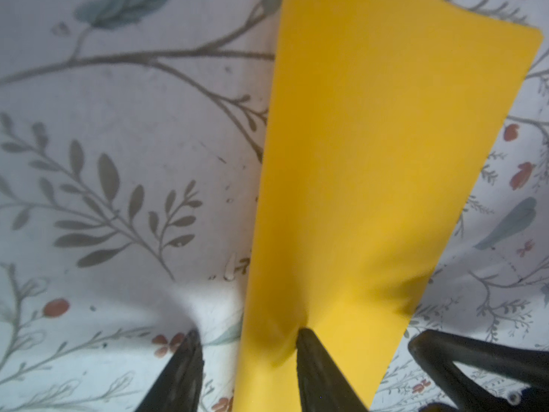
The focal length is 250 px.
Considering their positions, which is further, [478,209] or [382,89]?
[478,209]

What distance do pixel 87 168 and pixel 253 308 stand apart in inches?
2.63

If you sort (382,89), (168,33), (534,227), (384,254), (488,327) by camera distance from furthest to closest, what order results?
(488,327)
(534,227)
(384,254)
(382,89)
(168,33)

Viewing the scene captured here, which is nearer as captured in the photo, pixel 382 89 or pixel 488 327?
pixel 382 89

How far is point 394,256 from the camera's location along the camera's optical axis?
0.109 meters

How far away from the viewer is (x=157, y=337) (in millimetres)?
88

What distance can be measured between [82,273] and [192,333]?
0.137 feet

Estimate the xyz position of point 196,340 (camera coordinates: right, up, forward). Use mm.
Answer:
(-28, -44, 86)

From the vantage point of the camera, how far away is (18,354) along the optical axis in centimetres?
7.3

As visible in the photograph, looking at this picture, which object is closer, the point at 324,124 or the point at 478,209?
the point at 324,124

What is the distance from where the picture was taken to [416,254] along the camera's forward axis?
113 millimetres

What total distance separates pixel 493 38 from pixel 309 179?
2.67 inches

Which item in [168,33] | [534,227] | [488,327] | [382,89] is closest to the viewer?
[168,33]

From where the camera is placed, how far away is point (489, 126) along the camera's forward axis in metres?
0.096

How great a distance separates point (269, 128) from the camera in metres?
0.068

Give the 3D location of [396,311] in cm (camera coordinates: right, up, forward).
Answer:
(5.8, -4.8, 12.8)

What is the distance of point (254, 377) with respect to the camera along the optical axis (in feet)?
0.351

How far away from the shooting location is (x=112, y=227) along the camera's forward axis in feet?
0.217

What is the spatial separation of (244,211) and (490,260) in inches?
5.23

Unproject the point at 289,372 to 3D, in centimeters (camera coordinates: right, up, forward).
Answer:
(0.6, -6.9, 11.4)

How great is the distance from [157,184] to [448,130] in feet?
0.314

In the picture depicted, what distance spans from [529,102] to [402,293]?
8.3 cm

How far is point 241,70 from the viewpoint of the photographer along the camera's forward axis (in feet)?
0.199
